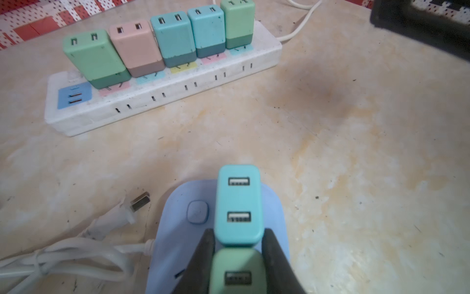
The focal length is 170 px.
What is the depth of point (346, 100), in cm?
23.0
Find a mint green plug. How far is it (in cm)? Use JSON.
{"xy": [238, 272], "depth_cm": 6.5}
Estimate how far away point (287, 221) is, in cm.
15.6
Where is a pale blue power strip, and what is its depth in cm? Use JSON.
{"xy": [175, 244], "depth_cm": 12.0}
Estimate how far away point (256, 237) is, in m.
0.077
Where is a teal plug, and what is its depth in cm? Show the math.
Position in the image: (238, 203)
Opposite edges: (215, 205), (262, 205)
Size in pixels = 262 - 215 = 47 px
Real size ≈ 2.4 cm
Distance from the camera = focal length × real size / size in pixels = 170 × 2.4 / 47 = 8.7 cm
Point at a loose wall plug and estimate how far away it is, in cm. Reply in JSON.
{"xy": [138, 202], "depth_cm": 15.8}
